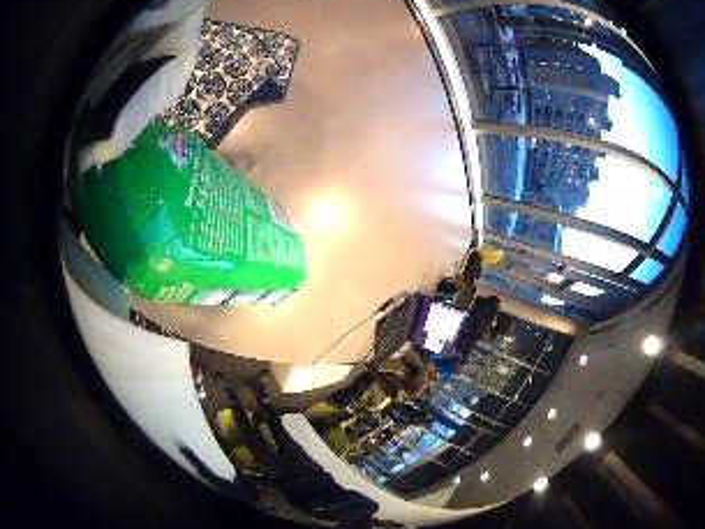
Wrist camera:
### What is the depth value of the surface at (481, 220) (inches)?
93.3 in.

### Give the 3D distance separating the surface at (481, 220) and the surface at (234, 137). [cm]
Around 324.0 cm, point to point.

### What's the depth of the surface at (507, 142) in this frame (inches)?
That's 69.3 in.

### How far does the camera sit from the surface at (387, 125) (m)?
0.295 m, roughly.

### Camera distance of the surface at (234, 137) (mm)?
170 mm.

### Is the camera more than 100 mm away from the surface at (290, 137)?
Yes.

